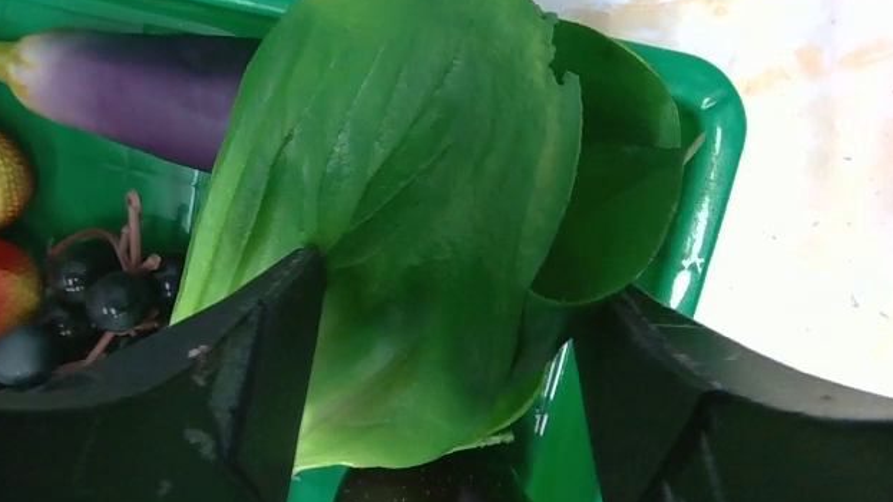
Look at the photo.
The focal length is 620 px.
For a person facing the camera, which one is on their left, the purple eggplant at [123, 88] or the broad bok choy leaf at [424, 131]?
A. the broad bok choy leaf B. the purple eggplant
A.
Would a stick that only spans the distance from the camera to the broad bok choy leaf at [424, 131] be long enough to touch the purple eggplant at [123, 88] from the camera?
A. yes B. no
B.
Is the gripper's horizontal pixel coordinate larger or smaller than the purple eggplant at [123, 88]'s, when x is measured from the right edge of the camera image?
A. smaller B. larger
A.
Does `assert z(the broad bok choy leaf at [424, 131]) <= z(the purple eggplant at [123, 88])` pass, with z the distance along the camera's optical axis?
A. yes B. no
A.
